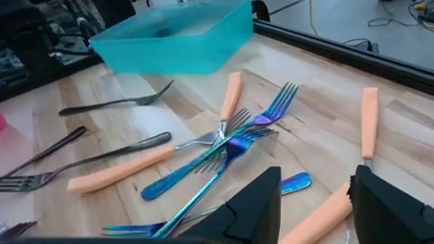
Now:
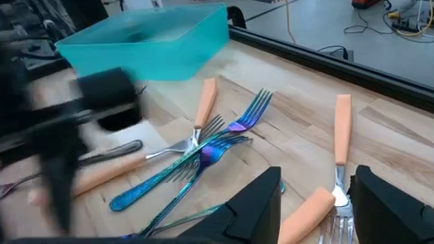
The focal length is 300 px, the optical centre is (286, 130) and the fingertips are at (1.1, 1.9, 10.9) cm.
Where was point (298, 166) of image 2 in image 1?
[325, 160]
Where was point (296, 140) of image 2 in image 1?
[323, 134]
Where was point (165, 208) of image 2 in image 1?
[194, 198]
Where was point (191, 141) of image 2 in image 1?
[218, 134]
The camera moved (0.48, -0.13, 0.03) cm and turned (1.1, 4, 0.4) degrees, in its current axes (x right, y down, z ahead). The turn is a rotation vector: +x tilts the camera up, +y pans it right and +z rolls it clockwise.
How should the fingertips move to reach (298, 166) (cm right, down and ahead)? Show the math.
Match in image 1: (325, 160)
Lens distortion: small
With the camera's turn undone = (325, 160) rotated by (-1.1, -4, -0.4) degrees = (304, 165)
Shift in x = 304 - 298 = 6 px, too small to triangulate
Estimated depth ≈ 28.9 cm
Right of the camera = (x - centre x) · depth / focal length = (298 - 286) · 28.9 / 300 = 1.2 cm
Down from the camera = (y - centre y) · depth / focal length = (166 - 130) · 28.9 / 300 = 3.5 cm
Offset = (right, down, depth) - fingertips = (1.2, 3.5, 28.9) - (1.1, 1.9, 10.9) = (0.1, 1.6, 18.0) cm
Is that point where the fingertips would close? no
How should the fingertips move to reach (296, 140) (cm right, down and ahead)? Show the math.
Match in image 1: (323, 134)
Lens distortion: small
With the camera's turn undone = (323, 134) rotated by (-1.1, -4, -0.4) degrees = (302, 140)
Shift in x = 302 - 296 = 6 px, too small to triangulate
Estimated depth ≈ 32.0 cm
Right of the camera = (x - centre x) · depth / focal length = (296 - 286) · 32.0 / 300 = 1.1 cm
Down from the camera = (y - centre y) · depth / focal length = (140 - 130) · 32.0 / 300 = 1.1 cm
Offset = (right, down, depth) - fingertips = (1.1, 1.1, 32.0) - (1.1, 1.9, 10.9) = (0.0, -0.8, 21.1) cm
Is that point where the fingertips would close? no
